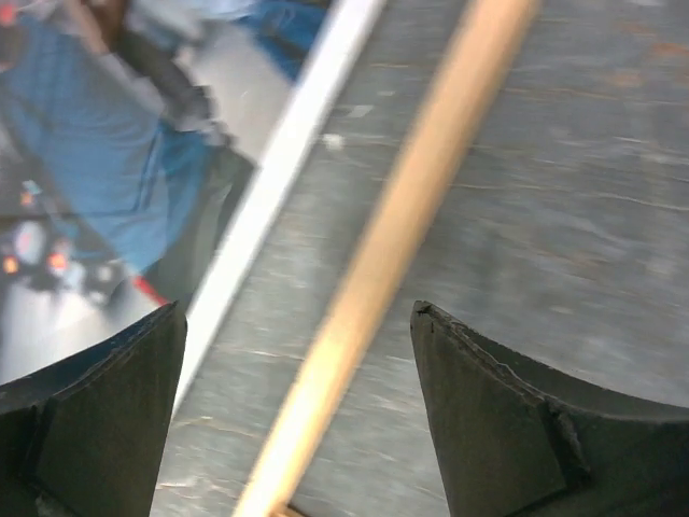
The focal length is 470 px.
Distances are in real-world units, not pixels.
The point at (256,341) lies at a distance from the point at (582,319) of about 5.9 inches.
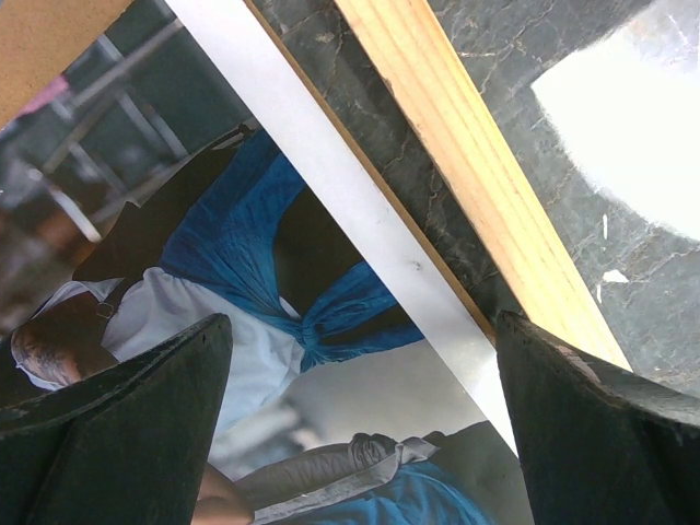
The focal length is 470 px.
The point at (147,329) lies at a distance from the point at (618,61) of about 6.4 inches.
